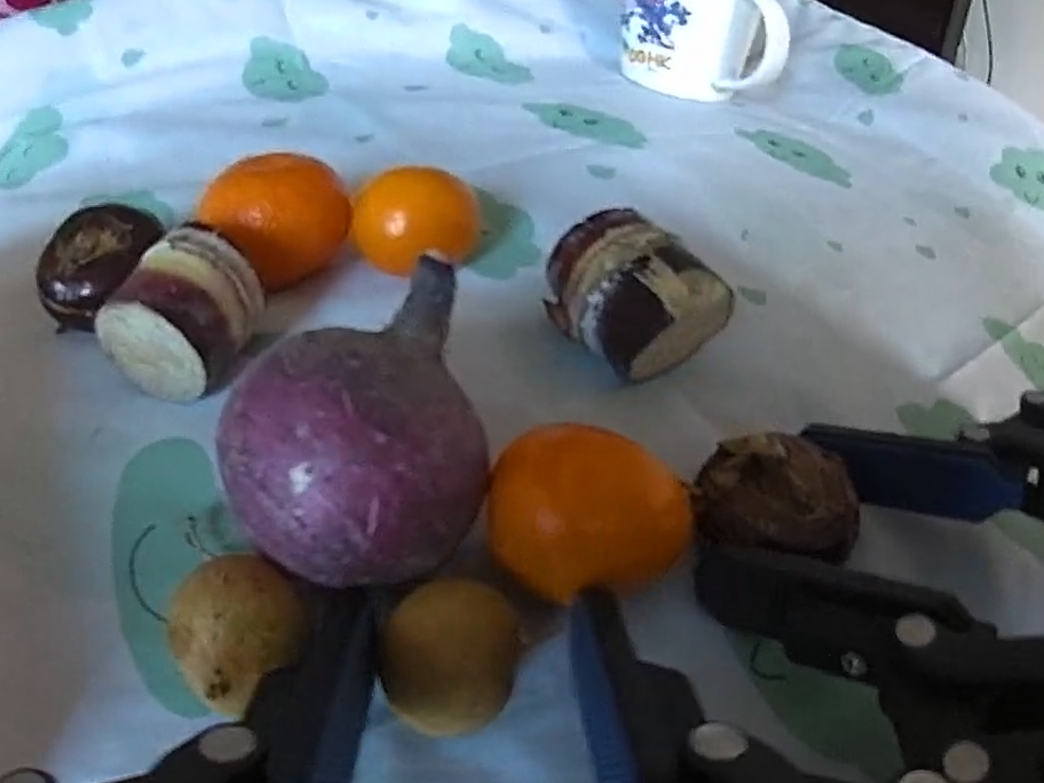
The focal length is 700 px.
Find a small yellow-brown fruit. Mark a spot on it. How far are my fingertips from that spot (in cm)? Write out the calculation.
Where the fingertips would meet: at (471, 617), depth ≈ 13.1 cm
Small yellow-brown fruit: at (450, 635), depth ≈ 10.7 cm
Ahead = object depth - fingertip depth = 10.7 - 13.1 = -2.4 cm
Right of the fingertips ≈ -0.3 cm
Down from the fingertips ≈ -0.3 cm
Distance = √(ahead² + right² + down²) = √((-2.4)² + (-0.3)² + (-0.3)²) = 2.4 cm
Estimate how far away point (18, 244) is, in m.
0.224
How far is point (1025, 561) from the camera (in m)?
0.147
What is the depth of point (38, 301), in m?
0.199
